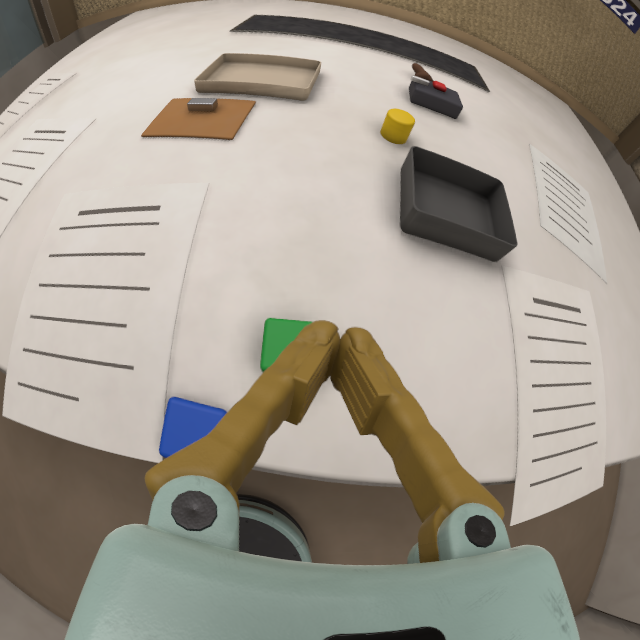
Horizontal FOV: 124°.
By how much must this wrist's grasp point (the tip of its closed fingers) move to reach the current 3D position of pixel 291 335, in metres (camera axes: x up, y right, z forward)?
(0.000, -0.032, 0.128)

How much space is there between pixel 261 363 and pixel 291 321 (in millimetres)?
47

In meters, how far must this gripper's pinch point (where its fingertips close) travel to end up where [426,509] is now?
0.081

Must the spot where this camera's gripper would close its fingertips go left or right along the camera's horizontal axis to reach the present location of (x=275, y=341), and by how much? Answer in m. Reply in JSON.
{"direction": "left", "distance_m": 0.046}

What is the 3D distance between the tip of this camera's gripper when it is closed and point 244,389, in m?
0.171

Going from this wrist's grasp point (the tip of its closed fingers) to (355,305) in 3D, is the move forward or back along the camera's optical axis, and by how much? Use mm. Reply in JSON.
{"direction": "forward", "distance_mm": 184}

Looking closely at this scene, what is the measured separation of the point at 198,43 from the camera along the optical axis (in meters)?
0.502

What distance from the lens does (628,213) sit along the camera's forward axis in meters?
0.578

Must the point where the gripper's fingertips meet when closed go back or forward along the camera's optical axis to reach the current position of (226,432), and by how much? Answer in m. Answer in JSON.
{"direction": "back", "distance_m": 0.066}

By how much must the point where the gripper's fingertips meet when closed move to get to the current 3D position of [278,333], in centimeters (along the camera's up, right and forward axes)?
(0.2, -4.4, 12.7)

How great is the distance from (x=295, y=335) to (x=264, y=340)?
0.028 meters

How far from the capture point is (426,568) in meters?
0.035

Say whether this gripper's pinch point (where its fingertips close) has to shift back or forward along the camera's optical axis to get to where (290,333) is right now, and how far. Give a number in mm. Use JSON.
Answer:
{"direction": "forward", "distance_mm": 129}

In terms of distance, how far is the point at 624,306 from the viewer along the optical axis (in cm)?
41.4

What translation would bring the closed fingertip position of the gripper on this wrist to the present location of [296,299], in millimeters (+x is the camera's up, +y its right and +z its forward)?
(35, -31, 177)

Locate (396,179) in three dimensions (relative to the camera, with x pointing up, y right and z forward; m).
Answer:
(0.205, 0.112, 0.390)

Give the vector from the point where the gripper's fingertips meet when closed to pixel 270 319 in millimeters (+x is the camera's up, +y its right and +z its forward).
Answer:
(14, -51, 131)

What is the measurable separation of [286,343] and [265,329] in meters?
0.023

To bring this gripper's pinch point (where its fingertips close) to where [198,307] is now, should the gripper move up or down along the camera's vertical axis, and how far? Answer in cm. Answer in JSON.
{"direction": "up", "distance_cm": 2.7}

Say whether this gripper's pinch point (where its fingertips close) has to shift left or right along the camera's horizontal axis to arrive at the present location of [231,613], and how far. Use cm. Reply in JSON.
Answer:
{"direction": "left", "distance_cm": 1.8}
